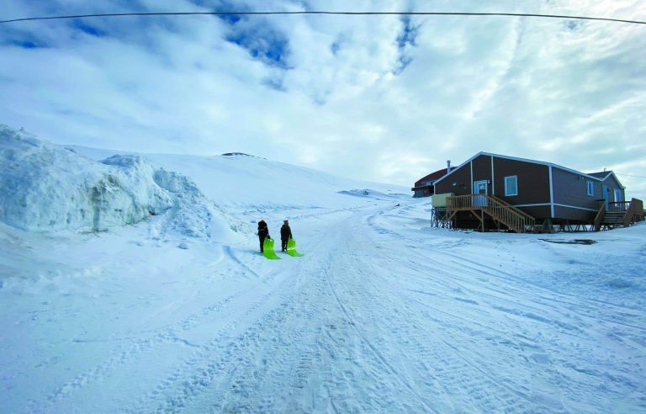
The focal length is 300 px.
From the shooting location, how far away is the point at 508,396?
2848mm

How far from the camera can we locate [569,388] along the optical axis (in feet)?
9.80

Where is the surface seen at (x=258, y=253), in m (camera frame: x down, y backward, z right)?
(1.71, -11.14, -2.35)

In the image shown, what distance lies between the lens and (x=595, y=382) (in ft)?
10.2

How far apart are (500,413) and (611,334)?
3.01m

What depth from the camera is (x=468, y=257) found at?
1043cm

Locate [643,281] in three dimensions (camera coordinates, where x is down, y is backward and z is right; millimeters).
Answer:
(1562, -6387, 6715)

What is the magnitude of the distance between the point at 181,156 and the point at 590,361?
75.4m

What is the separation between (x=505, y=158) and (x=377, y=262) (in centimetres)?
1698

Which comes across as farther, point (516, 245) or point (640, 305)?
point (516, 245)

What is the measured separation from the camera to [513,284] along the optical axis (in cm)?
707

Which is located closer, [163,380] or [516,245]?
[163,380]

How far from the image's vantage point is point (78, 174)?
802 cm

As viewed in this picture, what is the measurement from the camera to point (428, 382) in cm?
307

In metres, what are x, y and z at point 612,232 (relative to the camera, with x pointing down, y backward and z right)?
(1.34, -15.89, 15.13)

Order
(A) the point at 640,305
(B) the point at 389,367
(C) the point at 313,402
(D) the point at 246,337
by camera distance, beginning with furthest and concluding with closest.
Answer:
(A) the point at 640,305, (D) the point at 246,337, (B) the point at 389,367, (C) the point at 313,402

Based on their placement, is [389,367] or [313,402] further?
[389,367]

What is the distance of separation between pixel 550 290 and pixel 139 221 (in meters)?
11.4

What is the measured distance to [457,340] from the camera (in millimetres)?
4070

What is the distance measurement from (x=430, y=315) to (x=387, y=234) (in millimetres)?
13555

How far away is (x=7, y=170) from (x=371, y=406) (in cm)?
897

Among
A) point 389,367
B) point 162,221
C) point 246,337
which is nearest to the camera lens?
point 389,367

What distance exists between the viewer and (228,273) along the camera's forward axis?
26.7 ft
